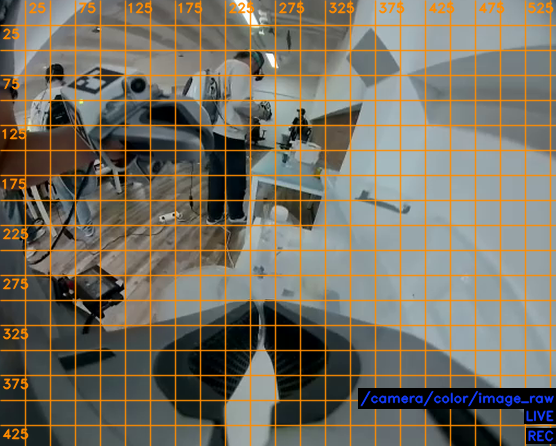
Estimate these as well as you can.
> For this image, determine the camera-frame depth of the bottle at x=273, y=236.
Approx. 40.1 cm
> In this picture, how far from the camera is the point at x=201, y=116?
Approx. 13.5 cm
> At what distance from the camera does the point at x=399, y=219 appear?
Approx. 46.5 cm
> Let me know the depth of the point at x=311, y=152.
Approx. 166.5 cm
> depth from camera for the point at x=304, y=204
Approx. 263.6 cm
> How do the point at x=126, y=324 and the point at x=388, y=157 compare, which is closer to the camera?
The point at x=388, y=157
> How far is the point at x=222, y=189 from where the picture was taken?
Approx. 164.3 cm
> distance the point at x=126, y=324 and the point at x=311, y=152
Approx. 215.8 cm
